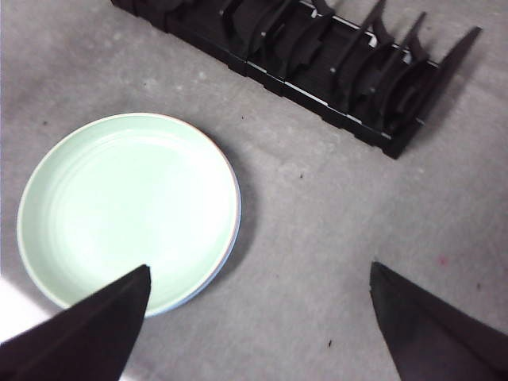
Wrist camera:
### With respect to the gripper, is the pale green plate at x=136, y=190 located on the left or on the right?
left

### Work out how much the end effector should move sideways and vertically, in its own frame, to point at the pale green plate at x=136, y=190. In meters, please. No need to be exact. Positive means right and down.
[-0.13, 0.06]

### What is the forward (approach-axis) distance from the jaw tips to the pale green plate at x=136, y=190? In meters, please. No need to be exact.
0.24

